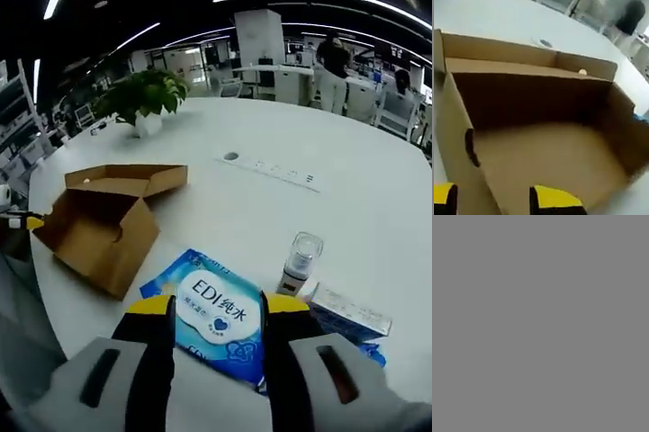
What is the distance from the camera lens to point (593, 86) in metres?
0.324

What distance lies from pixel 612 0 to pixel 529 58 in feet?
19.237

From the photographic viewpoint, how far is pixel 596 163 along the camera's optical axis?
1.004 ft

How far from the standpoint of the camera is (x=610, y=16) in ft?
9.866

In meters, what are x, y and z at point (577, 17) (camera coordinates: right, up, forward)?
(0.645, 1.413, 2.999)

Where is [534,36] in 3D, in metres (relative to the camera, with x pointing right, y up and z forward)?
(-0.015, 0.209, 0.576)

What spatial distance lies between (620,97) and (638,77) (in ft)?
2.214

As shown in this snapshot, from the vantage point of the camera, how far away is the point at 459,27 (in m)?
0.408

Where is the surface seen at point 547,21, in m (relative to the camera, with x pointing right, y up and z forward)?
(0.036, 0.352, 0.783)

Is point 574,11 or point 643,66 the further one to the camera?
point 643,66

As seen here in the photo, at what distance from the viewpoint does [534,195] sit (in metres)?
0.100

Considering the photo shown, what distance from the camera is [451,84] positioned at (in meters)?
0.151

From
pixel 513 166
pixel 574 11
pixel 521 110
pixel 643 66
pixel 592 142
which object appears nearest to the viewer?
pixel 513 166

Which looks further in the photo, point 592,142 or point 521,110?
point 592,142

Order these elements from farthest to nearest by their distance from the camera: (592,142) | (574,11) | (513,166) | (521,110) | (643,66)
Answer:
1. (643,66)
2. (574,11)
3. (592,142)
4. (521,110)
5. (513,166)

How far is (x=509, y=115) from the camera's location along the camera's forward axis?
0.260m

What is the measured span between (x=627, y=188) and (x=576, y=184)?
0.125 meters

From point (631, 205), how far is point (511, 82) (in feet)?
0.913

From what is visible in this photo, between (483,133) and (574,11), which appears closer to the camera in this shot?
(483,133)

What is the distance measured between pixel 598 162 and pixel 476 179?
23.8cm

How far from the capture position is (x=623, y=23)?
9.832 ft

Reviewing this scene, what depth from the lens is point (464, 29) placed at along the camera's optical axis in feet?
1.353

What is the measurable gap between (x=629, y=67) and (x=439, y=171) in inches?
39.22
